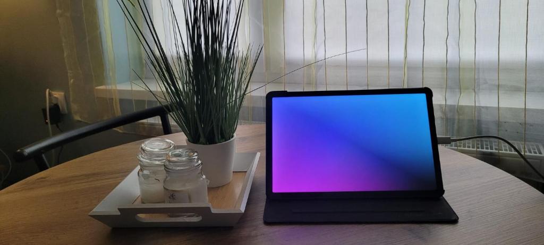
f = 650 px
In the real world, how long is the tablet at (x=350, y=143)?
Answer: roughly 28.9 cm
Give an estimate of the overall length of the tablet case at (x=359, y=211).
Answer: roughly 30.3 cm
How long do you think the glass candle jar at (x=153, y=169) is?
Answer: roughly 10.9 cm
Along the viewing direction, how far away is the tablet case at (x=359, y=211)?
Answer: roughly 104.2 cm
